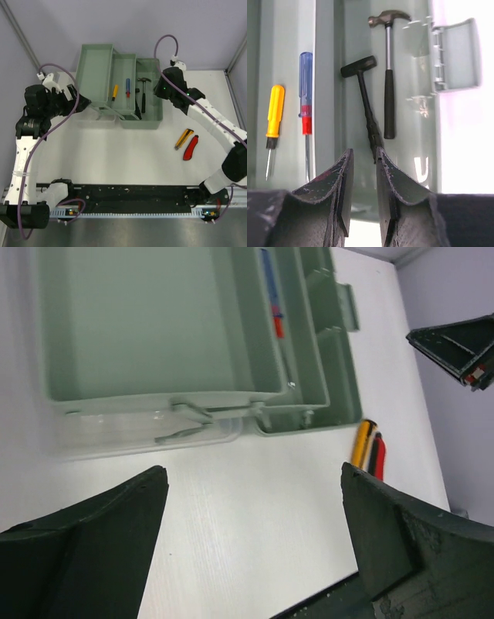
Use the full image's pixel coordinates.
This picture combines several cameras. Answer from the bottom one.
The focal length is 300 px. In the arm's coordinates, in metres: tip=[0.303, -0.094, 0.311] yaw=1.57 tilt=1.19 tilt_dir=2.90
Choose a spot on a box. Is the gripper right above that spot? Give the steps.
Box: pixel (154, 332)
Going straight down, the gripper lands at: (140, 496)
Gap right in the image ≈ -0.035 m, ignoring height (the point only appears right of the landing spot because of the viewpoint)
Gap up in the image ≈ 0.121 m
Image right, in the arm's axes = (cos(yaw), sin(yaw)) = (cos(1.57), sin(1.57)) = (0.001, 1.000)
Image up, in the arm's axes = (-sin(yaw), cos(yaw)) = (-1.000, 0.001)
Move = gap right * image right + gap up * image up = -0.035 * (0.001, 1.000) + 0.121 * (-1.000, 0.001) = (-0.121, -0.035) m
Target = tip + move = (0.303, -0.094) + (-0.121, -0.035) = (0.182, -0.129) m
Length of the move = sqrt((-0.121)^2 + (-0.035)^2) = 0.126 m
Lined up (within 0.02 m)? 0.126 >= 0.02, so no
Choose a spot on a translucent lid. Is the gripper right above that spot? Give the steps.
Translucent lid: pixel (139, 429)
Going straight down, the gripper lands at: (140, 496)
Gap right in the image ≈ -0.010 m
Gap up in the image ≈ 0.088 m
Image right, in the arm's axes = (cos(yaw), sin(yaw)) = (cos(1.57), sin(1.57)) = (0.001, 1.000)
Image up, in the arm's axes = (-sin(yaw), cos(yaw)) = (-1.000, 0.001)
Move = gap right * image right + gap up * image up = -0.010 * (0.001, 1.000) + 0.088 * (-1.000, 0.001) = (-0.088, -0.010) m
Target = tip + move = (0.303, -0.094) + (-0.088, -0.010) = (0.215, -0.104) m
Length of the move = sqrt((-0.088)^2 + (-0.010)^2) = 0.089 m
Lined up (within 0.02 m)? 0.089 >= 0.02, so no
